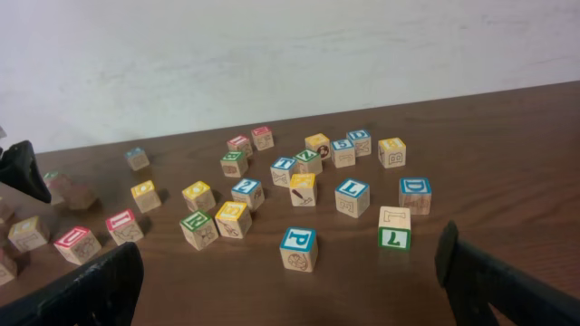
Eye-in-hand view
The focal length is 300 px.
### Would shifting the green-faced cube at pixel (198,225) to the right, in the camera's view, reduce its clearance from the green block at pixel (393,236)?
yes

### If a robot misplaced the yellow-topped cube at pixel (391,146) onto the green-faced cube at pixel (198,225)'s location, which direction in the image fixes it, right or left?
right

### Viewed upside down, would the green-faced cube at pixel (198,225) look higher in the photo than the yellow-topped cube at pixel (391,146)?
yes

### Poking the green block at pixel (393,236) so it moves away from the image's vertical centre line: right or left side?
left

### In a coordinate system for this image where y increases upward, would the yellow-topped cube at pixel (391,146) get a higher y value than the green block at pixel (393,236)?
yes

